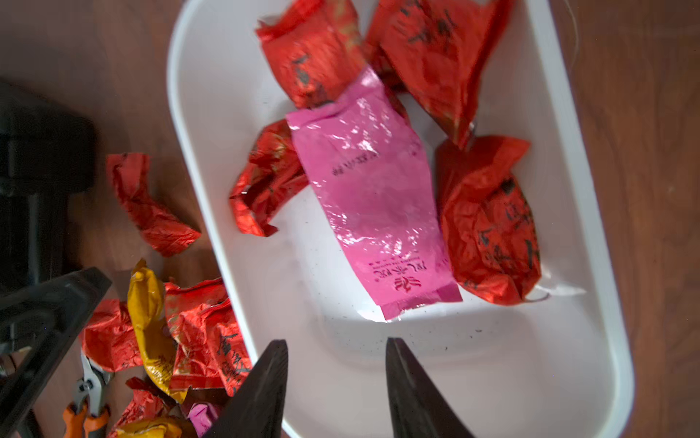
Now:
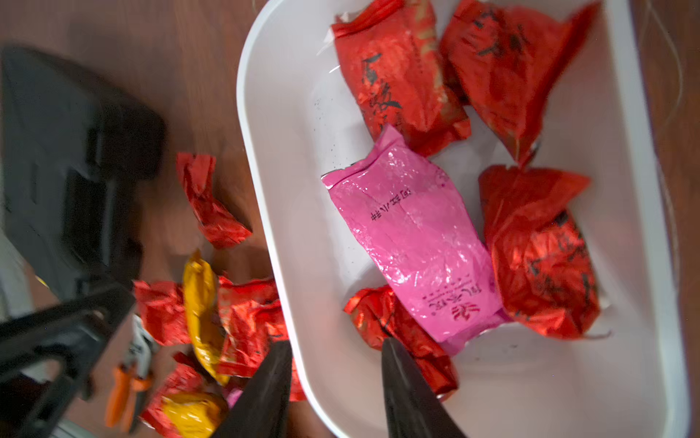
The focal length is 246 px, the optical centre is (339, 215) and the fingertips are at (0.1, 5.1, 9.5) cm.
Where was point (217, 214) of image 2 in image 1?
[157, 217]
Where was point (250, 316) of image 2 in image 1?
[202, 320]
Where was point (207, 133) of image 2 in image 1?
[142, 134]
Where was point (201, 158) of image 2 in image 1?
[132, 158]
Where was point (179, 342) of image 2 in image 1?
[131, 365]
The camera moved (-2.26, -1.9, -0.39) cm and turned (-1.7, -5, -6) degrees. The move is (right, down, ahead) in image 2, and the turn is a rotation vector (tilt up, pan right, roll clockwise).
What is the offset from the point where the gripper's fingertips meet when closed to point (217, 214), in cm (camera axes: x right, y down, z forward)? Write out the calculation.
In image 1: (157, 217)
Lens distortion: small
With the camera's turn undone = (157, 217) rotated by (1.7, 5, 6) degrees = (189, 193)
Shift in x = 189 - 217 = -28 px
Pixels from centre = 189 - 339 = -150 px
Depth = (focal length * move right - pixels from centre * move ahead) / shift = (246 * (-2.26) - (-150) * (-0.39)) / (-28) = (-555.96 - 58.5) / (-28) = -614.46 / (-28) = 21.9 cm
Right of the camera = (x - centre x) * depth / focal length = (217 - 339) * 21.9 / 246 = -10.9 cm
Down from the camera = (y - centre y) * depth / focal length = (214 - 215) * 21.9 / 246 = -0.1 cm
From the fingertips = (right, down, depth) - fingertips = (-10.9, -0.1, 21.9) - (0.1, 5.1, 9.5) = (-11.0, -5.2, 12.4) cm
Between the fingers? no
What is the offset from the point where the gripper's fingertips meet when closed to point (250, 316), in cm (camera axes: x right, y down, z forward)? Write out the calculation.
In image 1: (202, 320)
Lens distortion: small
With the camera's turn undone = (202, 320) rotated by (1.7, 5, 6) degrees = (221, 294)
Shift in x = 221 - 250 = -29 px
Pixels from centre = 221 - 339 = -118 px
Depth = (focal length * move right - pixels from centre * move ahead) / shift = (246 * (-2.26) - (-118) * (-0.39)) / (-29) = (-555.96 - 46.02) / (-29) = -601.98 / (-29) = 20.8 cm
Right of the camera ≈ -7.5 cm
Down from the camera ≈ 7.9 cm
From the fingertips = (right, down, depth) - fingertips = (-7.5, 7.9, 20.8) - (0.1, 5.1, 9.5) = (-7.6, 2.8, 11.3) cm
Between the fingers? no
